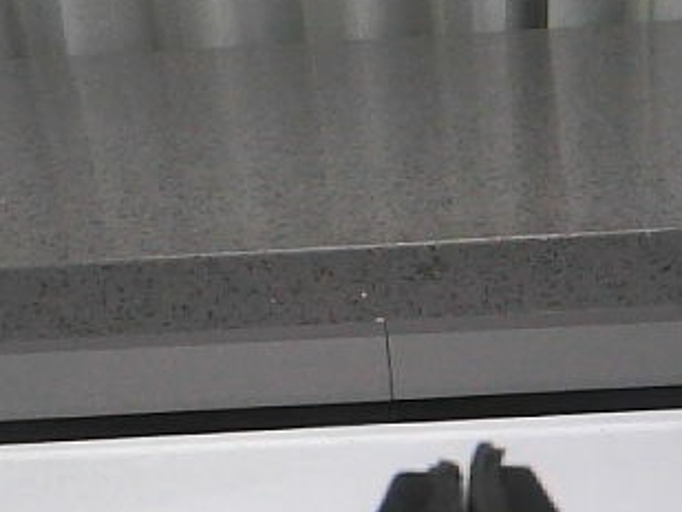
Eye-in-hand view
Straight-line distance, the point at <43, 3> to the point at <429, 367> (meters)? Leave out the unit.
0.73
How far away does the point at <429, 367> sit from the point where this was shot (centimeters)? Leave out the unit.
54
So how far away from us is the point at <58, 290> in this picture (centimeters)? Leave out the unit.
53
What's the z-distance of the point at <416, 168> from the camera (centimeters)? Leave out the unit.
62
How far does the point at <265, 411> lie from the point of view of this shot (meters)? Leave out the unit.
0.56
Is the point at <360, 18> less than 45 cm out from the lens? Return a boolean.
false
